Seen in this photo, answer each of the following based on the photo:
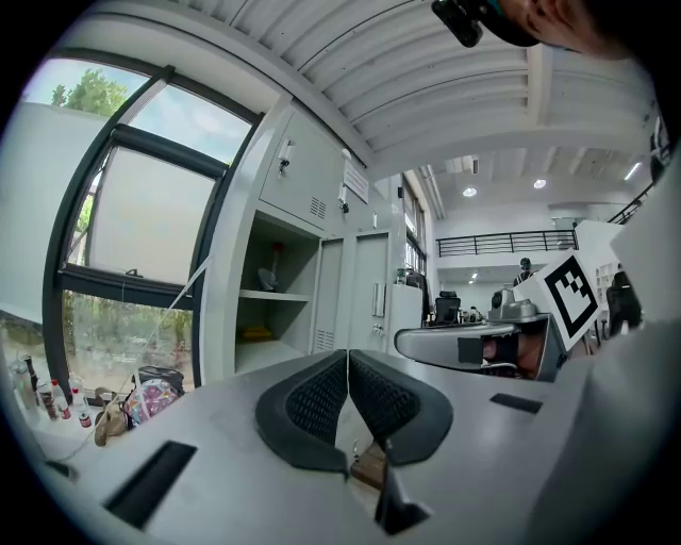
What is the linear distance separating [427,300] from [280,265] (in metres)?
2.649

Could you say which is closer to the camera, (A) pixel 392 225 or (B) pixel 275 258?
(B) pixel 275 258

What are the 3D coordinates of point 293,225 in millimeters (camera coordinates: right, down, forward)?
(-153, -144, 471)

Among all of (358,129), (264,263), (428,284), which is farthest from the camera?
(428,284)

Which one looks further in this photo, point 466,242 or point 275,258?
point 466,242

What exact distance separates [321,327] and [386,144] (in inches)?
81.76

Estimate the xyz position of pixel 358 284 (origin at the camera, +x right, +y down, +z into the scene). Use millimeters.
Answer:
(44, 37, 464)

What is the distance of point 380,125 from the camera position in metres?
1.328

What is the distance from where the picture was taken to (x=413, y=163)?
1524 mm

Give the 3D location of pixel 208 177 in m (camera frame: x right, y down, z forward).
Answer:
(-0.898, -0.632, 0.790)

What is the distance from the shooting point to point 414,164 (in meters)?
1.535

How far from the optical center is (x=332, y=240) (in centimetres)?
53.8

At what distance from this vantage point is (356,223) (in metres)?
0.738

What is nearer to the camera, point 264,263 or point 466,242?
point 264,263

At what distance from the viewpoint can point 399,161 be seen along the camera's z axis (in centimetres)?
153.9

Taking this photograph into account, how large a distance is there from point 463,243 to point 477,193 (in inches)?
79.81

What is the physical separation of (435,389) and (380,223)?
972 millimetres

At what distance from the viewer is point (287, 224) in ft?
1.523

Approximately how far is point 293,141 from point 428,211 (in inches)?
266.04

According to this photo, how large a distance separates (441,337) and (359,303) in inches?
13.52

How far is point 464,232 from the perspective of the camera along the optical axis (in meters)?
5.484

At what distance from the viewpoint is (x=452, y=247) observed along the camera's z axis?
230.69 inches

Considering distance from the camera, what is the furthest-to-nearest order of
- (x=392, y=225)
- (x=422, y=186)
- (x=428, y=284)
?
(x=422, y=186), (x=428, y=284), (x=392, y=225)
